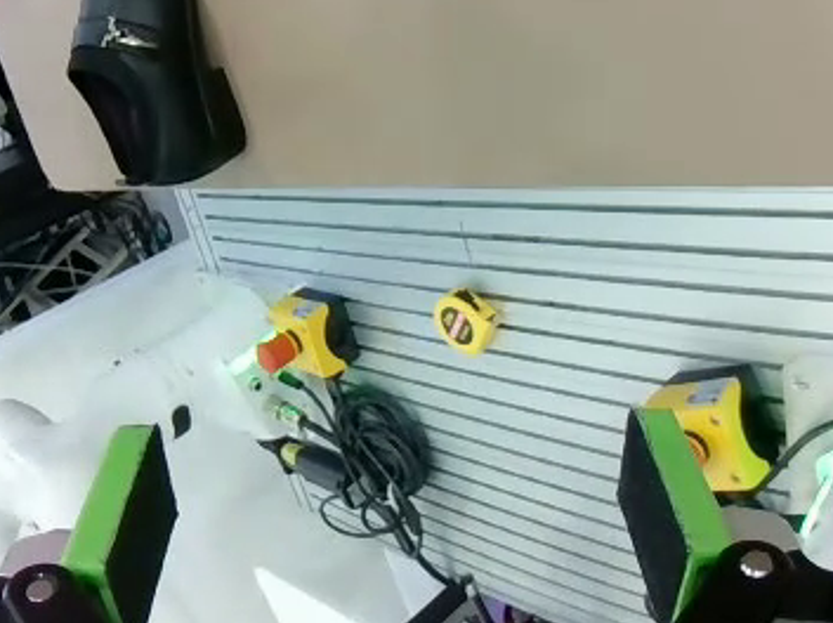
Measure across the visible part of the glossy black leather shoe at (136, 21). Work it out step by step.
Real size: about 10.2 cm
Edge pixels: (73, 43), (196, 2)
Size in pixels = sqrt((196 - 73)^2 + (43 - 2)^2) = 130 px
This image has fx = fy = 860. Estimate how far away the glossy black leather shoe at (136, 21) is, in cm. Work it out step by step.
Distance = focal length * real size / size in pixels = 860 * 10.2 / 130 = 67.5 cm
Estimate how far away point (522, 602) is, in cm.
94.4
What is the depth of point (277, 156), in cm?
66.2
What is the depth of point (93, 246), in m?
3.563
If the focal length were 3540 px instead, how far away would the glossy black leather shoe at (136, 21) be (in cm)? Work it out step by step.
Distance = focal length * real size / size in pixels = 3540 * 10.2 / 130 = 277.8 cm
